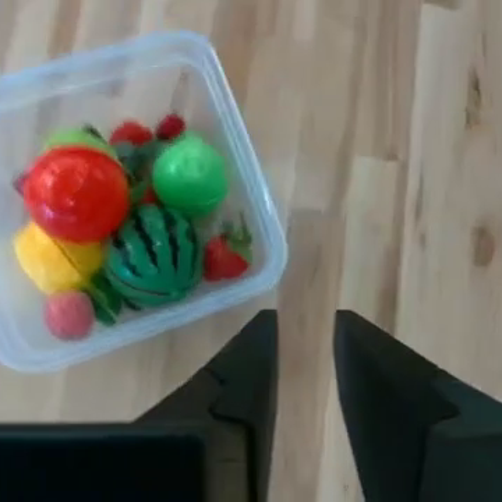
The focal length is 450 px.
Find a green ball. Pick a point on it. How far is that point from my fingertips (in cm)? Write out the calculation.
Where the fingertips would meet: pixel (314, 334), depth ≈ 11.0 cm
Green ball: pixel (190, 180), depth ≈ 26.5 cm
Ahead = object depth − fingertip depth = 26.5 − 11.0 = 15.5 cm
Right of the fingertips ≈ -5.9 cm
Down from the fingertips ≈ -6.3 cm
Distance = √(ahead² + right² + down²) = √(15.5² + (-5.9)² + (-6.3)²) = 17.7 cm
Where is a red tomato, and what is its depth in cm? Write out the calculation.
Location: (75, 183)
Opposite edges: (24, 194), (128, 194)
Size in pixels = 128 − 24 = 104 px
True size ≈ 5.3 cm
Depth = focal length × true size ÷ size in pixels = 450 × 5.3 ÷ 104 = 22.9 cm
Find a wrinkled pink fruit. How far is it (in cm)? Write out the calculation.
Location: (69, 307)
Opposite edges: (45, 315), (94, 315)
Size in pixels = 94 − 45 = 49 px
True size ≈ 2.9 cm
Depth = focal length × true size ÷ size in pixels = 450 × 2.9 ÷ 49 = 26.6 cm
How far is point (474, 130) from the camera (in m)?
0.357
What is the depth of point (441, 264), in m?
0.339
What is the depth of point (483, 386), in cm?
33.1
